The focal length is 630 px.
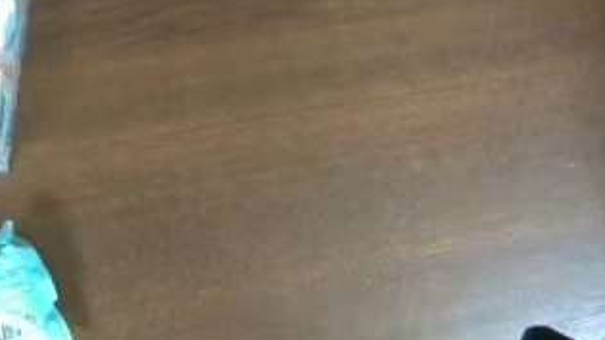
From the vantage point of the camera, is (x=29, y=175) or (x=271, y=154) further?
(x=271, y=154)

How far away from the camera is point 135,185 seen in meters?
0.38

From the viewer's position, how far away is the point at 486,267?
424mm

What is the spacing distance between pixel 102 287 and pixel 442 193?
0.22 metres

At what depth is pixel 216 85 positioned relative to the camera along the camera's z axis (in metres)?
0.40

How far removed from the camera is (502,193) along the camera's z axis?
1.418ft

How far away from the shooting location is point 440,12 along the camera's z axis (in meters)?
0.44

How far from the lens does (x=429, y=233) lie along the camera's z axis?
1.369 feet

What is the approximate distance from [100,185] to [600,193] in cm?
32.8

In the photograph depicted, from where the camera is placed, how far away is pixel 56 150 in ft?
1.21

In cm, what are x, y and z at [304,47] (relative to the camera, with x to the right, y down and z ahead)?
(0.0, -8.1, 41.2)

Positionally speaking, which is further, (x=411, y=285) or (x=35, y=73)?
(x=411, y=285)

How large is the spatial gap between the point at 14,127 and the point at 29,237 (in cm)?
6.8

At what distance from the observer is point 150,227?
376 millimetres

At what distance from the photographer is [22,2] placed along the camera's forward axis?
34.6 centimetres

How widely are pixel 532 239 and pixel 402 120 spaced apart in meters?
0.12

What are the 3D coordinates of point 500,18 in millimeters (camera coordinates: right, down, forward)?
(133, -104, 447)

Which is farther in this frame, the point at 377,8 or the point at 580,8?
the point at 580,8

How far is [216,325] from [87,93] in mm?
164

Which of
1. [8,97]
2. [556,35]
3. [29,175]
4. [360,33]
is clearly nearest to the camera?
[8,97]

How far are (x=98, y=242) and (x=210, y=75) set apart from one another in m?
0.13

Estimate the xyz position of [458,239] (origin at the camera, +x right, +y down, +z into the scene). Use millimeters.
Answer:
(97, 44, 421)

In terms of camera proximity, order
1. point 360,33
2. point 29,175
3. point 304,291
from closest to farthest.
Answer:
point 29,175 < point 304,291 < point 360,33
